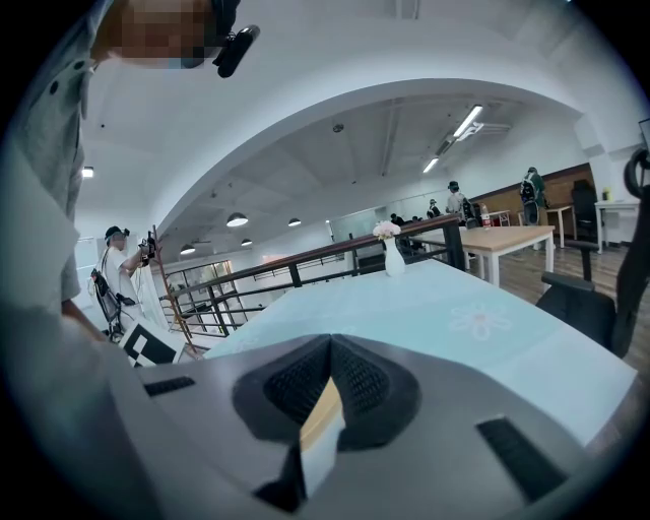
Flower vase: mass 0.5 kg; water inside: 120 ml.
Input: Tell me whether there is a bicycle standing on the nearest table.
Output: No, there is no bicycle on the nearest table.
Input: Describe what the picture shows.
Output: A wide-angle view from a gripper shows a table with a flower vase beside a railing, in a large indoor space with an arched ceiling, desks, chairs and several people.
Input: If you stretched a string from the point at 413,133 straight to the point at 387,334, how long would it be? (Unit: mm)
Output: 5064 millimetres
Input: Of the point at 413,133 and the point at 261,334, which lies nearer to the camera?
Output: The point at 261,334
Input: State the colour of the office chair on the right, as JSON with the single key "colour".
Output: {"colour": "black"}
Input: need distance the point at 257,129 to the white vase at 393,254
(Unit: mm)
Output: 1546 millimetres
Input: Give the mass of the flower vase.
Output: The flower vase has a mass of 0.5 kg.
